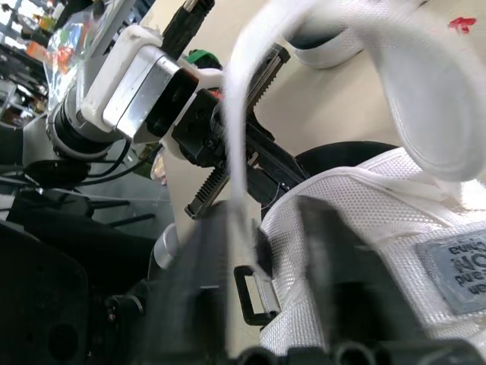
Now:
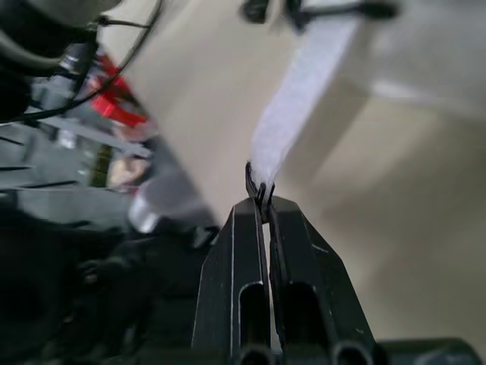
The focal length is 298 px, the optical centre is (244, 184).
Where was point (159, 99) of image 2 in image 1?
[183, 197]
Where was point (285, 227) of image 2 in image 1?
on the gripper
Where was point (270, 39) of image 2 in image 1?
hidden
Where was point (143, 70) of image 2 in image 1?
[177, 162]
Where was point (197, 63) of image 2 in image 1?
hidden
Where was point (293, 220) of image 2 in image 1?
on the gripper
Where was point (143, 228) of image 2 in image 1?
[163, 262]
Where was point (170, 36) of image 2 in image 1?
hidden
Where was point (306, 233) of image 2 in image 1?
on the gripper
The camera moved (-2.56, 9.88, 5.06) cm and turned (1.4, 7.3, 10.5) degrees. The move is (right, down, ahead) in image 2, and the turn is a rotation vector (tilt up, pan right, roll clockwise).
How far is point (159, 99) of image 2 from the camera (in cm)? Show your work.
Match in image 1: (183, 197)
Lens distortion: small
Without the rotation = (183, 197) rotated by (-1.4, -7.3, -10.5) degrees = (146, 220)
Disparity in y = 220 − 99 = 121 px
Pixels from centre = 220 − 184 = 36 px
Depth = (focal length × move down − pixels from centre × move ahead) / disparity = (298 × 9.88 − 36 × 5.06) / 121 = (2944.24 − 182.16) / 121 = 2762.08 / 121 = 22.8 cm
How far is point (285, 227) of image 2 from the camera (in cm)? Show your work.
Match in image 1: it moves with the camera, so can't triangulate
Depth by eye ≈ 7.6 cm
